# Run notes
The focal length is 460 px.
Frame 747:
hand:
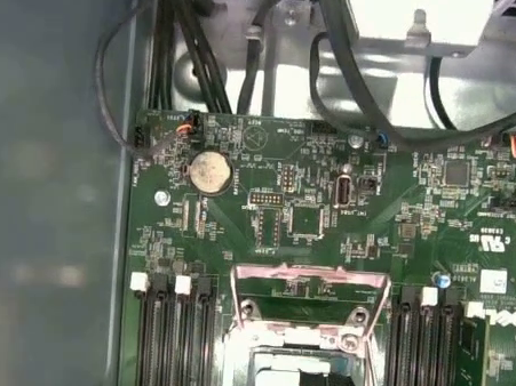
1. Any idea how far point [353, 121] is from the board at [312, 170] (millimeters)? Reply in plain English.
Taking depth into account, point [353, 121] and the board at [312, 170] are 34 millimeters apart.
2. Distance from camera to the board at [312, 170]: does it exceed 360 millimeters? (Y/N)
N
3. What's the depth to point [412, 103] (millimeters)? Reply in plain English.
Relative to the camera, point [412, 103] sits at a depth of 240 millimeters.
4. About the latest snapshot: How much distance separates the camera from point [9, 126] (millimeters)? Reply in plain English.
The camera is separated from point [9, 126] by 144 millimeters.
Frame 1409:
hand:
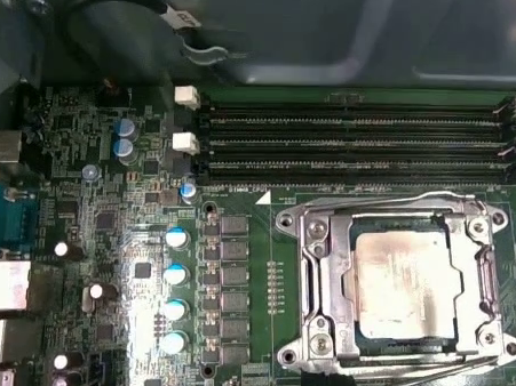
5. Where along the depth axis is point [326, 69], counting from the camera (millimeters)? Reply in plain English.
The estimated depth of point [326, 69] from the camera is 206 millimeters.
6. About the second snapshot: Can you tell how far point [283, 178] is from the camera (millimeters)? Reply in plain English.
The range from the camera to point [283, 178] is 197 millimeters.
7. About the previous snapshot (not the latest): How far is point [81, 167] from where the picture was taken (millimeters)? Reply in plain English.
The depth at point [81, 167] is 191 millimeters.
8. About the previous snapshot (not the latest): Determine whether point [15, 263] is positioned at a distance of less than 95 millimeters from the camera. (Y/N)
N
